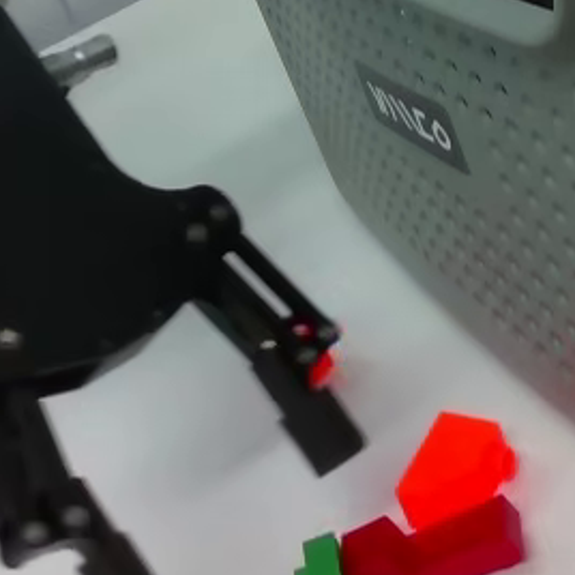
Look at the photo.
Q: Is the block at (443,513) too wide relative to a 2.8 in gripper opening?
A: No.
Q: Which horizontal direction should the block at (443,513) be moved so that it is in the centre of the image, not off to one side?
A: Left.
